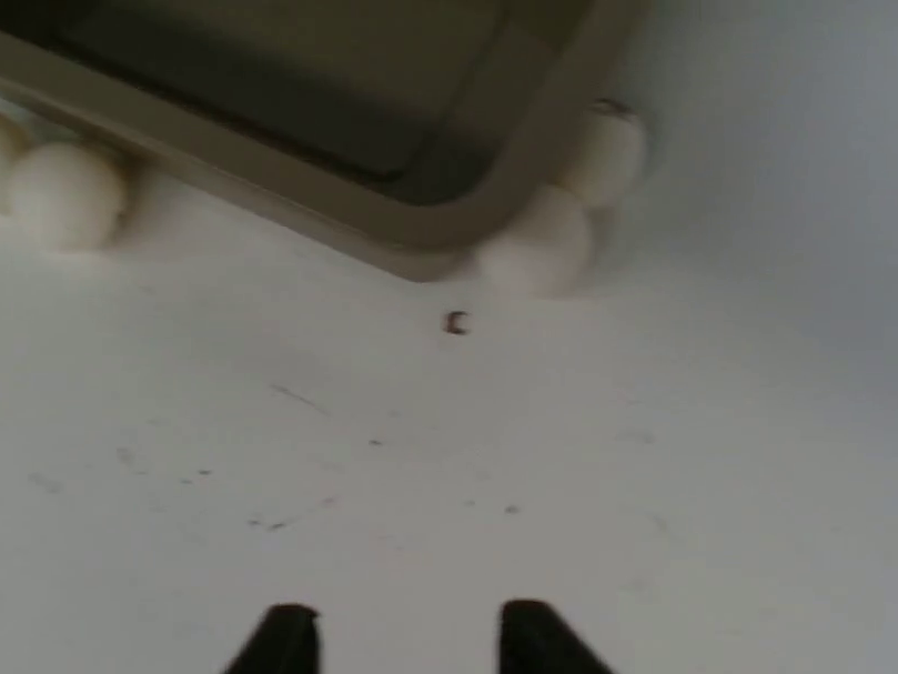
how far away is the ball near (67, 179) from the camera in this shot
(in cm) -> 36.8 cm.
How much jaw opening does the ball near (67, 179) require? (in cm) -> About 4.3 cm, judging by the image.
